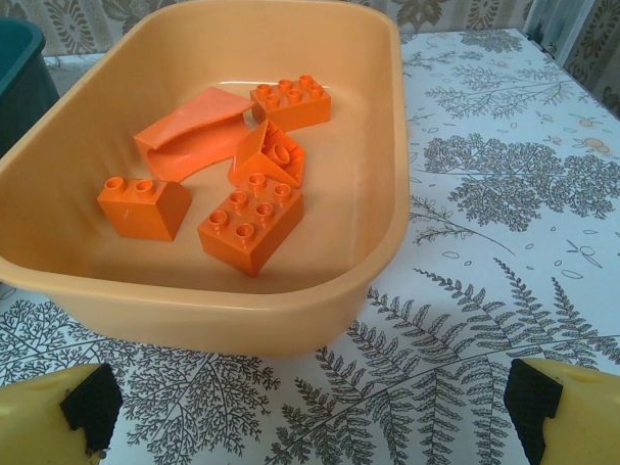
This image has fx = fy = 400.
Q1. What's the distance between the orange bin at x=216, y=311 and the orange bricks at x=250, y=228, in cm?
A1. 7.4cm

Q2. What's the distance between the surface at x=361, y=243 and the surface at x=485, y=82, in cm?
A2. 21.4cm

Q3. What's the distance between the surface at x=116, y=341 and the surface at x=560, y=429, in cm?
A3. 17.1cm

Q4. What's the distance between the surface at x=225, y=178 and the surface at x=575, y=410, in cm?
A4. 21.0cm

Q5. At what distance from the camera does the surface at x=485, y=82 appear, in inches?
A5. 12.9in

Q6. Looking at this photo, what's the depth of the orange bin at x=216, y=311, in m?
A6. 0.119m

